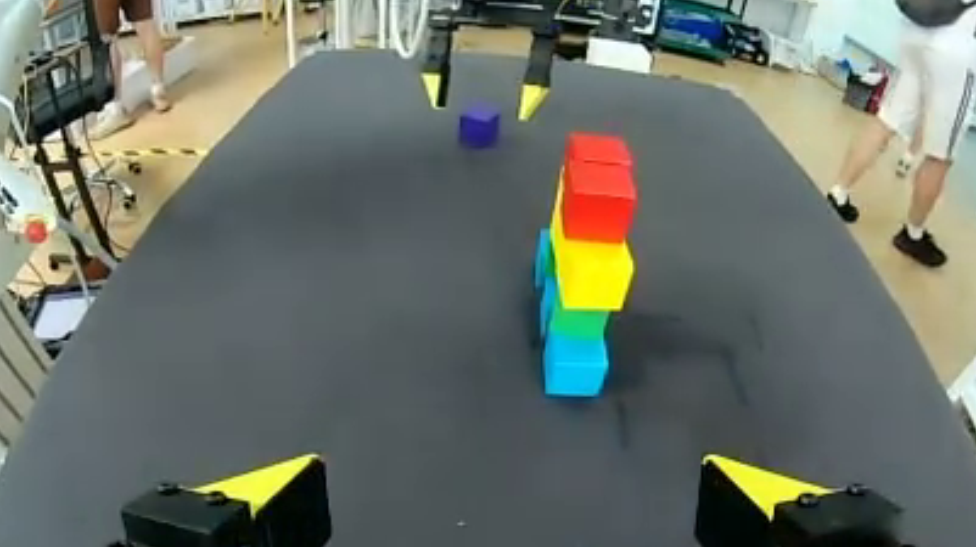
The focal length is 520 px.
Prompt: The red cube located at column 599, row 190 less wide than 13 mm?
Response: no

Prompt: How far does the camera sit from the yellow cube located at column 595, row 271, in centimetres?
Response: 25.0

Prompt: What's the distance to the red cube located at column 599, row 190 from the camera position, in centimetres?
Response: 24.0

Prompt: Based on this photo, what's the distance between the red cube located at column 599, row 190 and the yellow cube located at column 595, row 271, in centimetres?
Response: 3.9

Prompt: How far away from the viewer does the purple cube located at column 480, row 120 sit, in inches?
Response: 19.0

